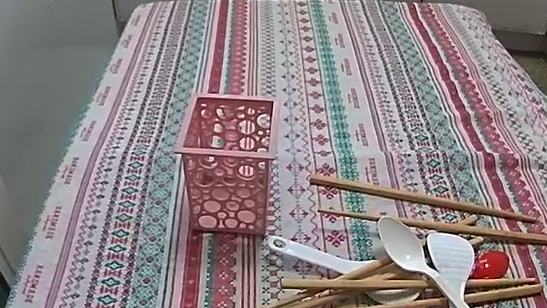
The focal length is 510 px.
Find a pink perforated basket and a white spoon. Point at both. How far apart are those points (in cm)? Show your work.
Pink perforated basket: at (222, 191), depth ≈ 42.4 cm
White spoon: at (403, 247), depth ≈ 40.4 cm
Gap across the image ≈ 16.0 cm
Depth gap = 42.4 - 40.4 = 2.0 cm
Distance = √(gap across the image² + depth gap²) = √(16.0² + 2.0²) = 16.1 cm
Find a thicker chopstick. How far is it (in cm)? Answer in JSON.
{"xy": [320, 179], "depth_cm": 49.7}
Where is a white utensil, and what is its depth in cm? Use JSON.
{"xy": [296, 250], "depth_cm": 42.3}
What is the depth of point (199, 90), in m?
0.640
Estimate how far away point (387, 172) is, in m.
0.501
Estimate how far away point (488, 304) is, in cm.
37.8
